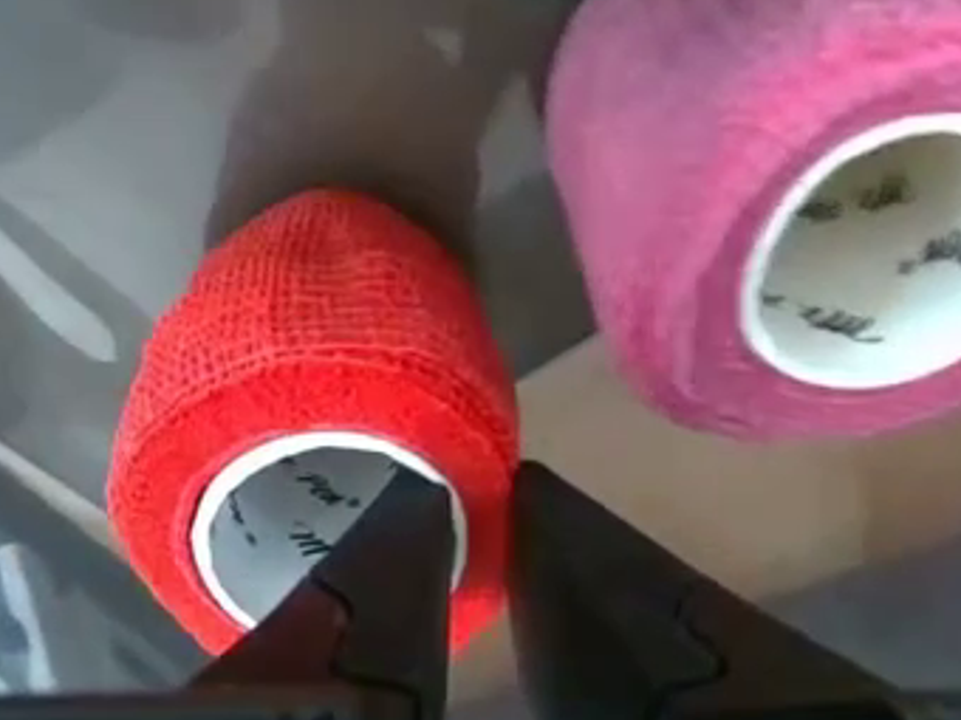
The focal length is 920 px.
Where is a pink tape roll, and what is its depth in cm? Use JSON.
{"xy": [857, 142], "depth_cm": 8.4}
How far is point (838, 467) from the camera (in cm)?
18.0
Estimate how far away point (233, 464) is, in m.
0.101
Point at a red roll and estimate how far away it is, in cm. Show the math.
Location: (323, 368)
Edge pixels: (121, 423), (514, 419)
Size in pixels = sqrt((514 - 121)^2 + (423 - 419)^2) = 393 px
Actual size ≈ 4.6 cm
Distance = focal length * actual size / size in pixels = 920 * 4.6 / 393 = 10.8 cm
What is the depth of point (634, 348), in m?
0.099
